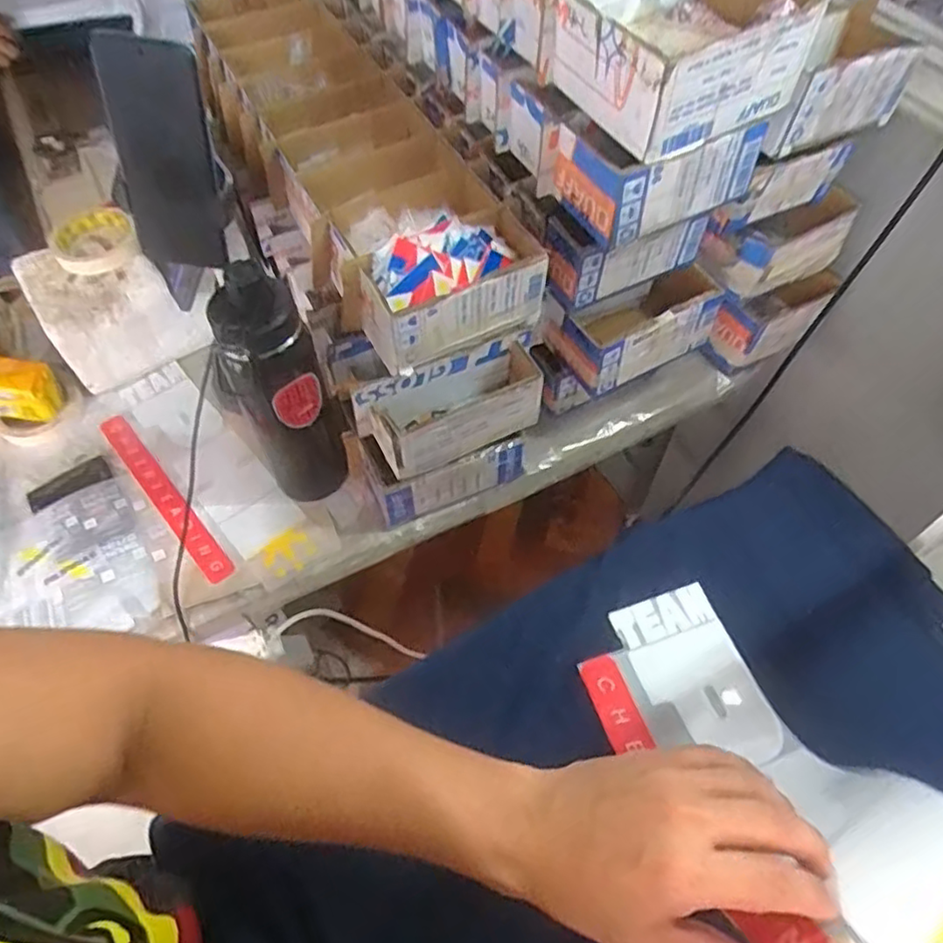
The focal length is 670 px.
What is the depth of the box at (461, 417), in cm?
63.5
